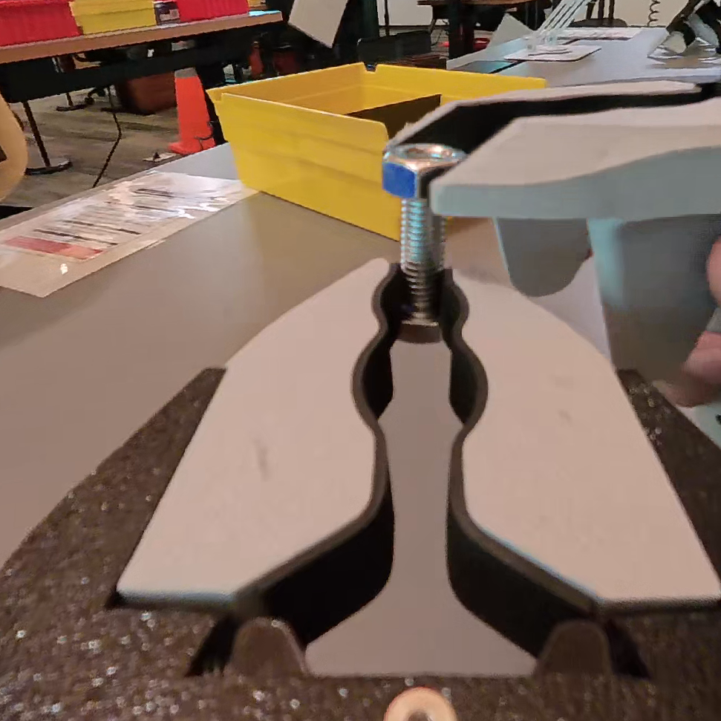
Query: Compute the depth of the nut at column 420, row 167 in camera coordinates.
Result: 113 mm
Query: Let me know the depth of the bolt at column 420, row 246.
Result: 121 mm
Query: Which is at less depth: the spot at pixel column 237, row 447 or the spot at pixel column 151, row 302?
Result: the spot at pixel column 237, row 447
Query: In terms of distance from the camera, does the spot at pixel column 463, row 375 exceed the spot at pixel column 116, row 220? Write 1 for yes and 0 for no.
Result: 0
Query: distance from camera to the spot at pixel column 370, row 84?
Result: 720 mm
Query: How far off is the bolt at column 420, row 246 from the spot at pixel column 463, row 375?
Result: 33 mm
